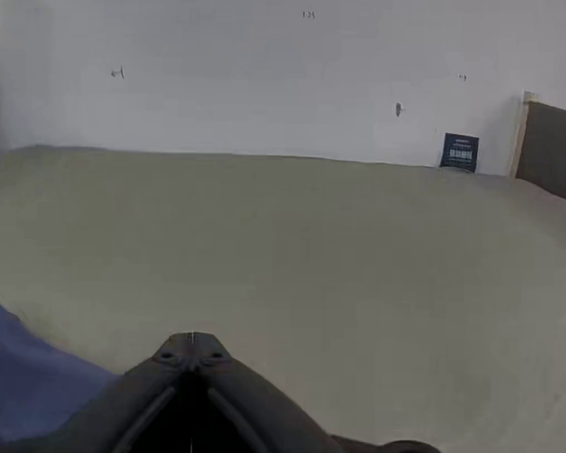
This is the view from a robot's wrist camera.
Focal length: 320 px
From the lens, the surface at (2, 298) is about 281 millimetres away.
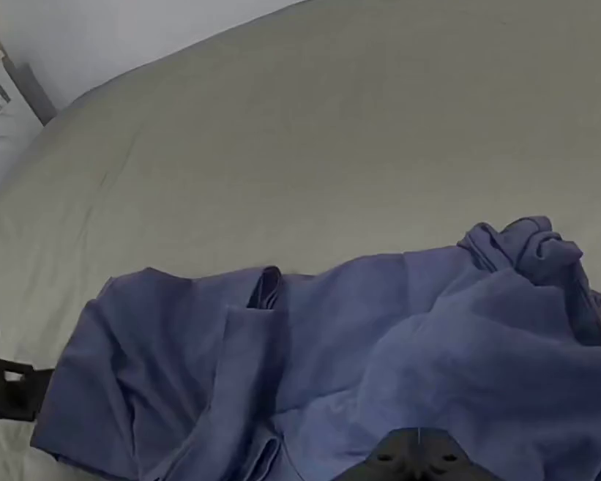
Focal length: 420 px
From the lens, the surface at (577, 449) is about 107 millimetres away.
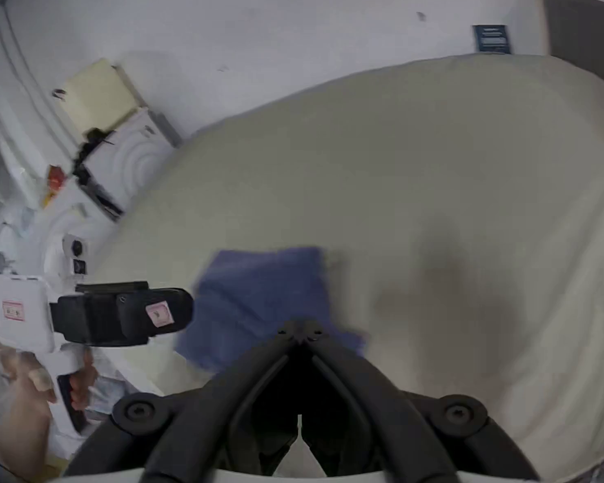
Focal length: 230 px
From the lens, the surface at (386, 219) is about 290 millimetres away.
